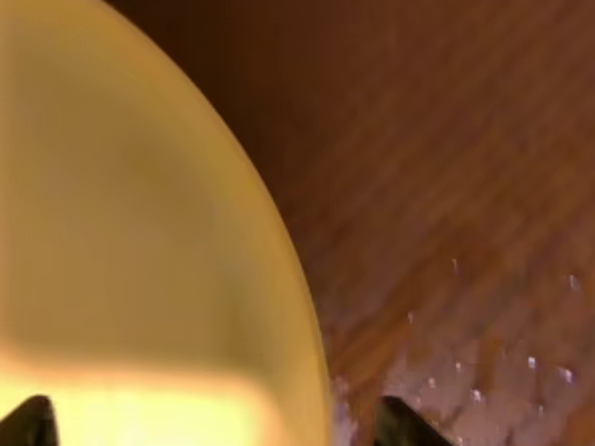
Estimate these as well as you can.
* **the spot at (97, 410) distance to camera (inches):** 5.1
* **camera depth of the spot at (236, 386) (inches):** 5.1
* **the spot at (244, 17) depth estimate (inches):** 5.4
